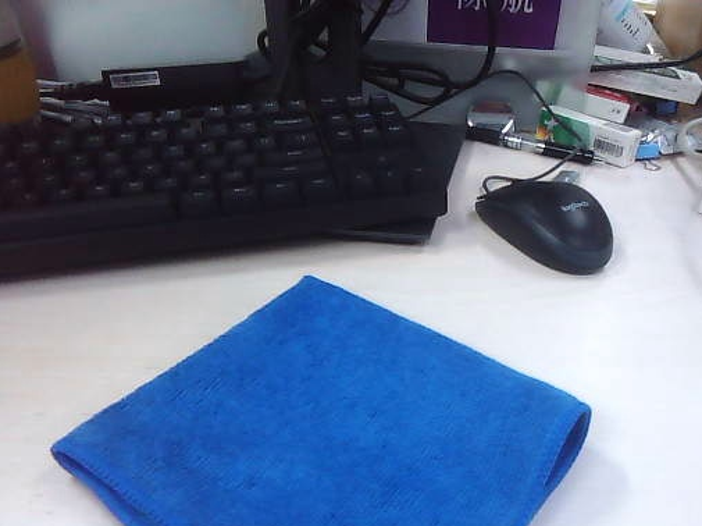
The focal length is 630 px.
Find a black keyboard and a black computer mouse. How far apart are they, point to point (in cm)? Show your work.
Black keyboard: pixel (200, 169), depth ≈ 40.2 cm
Black computer mouse: pixel (545, 224), depth ≈ 39.4 cm
Gap across the image ≈ 22.1 cm
Depth gap = 40.2 - 39.4 = 0.8 cm
Straight-line distance = √(gap across the image² + depth gap²) = √(22.1² + 0.8²) = 22.1 cm
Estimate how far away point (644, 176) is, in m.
0.529
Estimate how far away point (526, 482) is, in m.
0.239
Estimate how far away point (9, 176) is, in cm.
38.2
